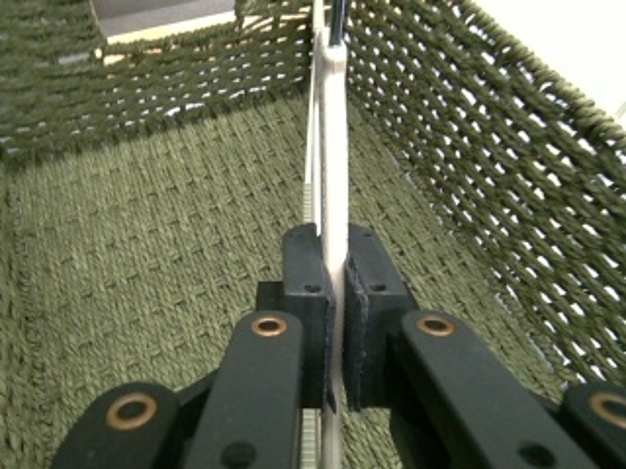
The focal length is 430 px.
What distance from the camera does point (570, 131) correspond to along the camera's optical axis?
0.602 feet

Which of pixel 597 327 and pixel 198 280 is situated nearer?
pixel 597 327

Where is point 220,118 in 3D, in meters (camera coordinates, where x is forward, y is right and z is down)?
(0.307, -0.069, -0.085)

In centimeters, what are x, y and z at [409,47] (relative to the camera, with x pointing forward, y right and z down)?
(25.7, 5.7, -11.1)

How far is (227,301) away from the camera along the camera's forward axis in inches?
9.31

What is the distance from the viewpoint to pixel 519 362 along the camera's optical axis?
237mm

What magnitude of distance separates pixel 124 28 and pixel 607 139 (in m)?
1.528

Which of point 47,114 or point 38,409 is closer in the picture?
point 38,409

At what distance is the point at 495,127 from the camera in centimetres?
21.8

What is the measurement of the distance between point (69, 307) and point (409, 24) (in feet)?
0.825

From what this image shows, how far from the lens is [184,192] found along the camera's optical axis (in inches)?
10.67

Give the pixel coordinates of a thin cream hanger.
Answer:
(333,147)

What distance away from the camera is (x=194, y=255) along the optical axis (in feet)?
0.821

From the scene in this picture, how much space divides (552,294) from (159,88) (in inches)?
10.37

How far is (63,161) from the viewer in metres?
0.273

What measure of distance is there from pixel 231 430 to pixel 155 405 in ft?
0.044

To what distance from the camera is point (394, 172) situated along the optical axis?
0.301 meters

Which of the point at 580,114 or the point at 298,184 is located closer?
the point at 580,114
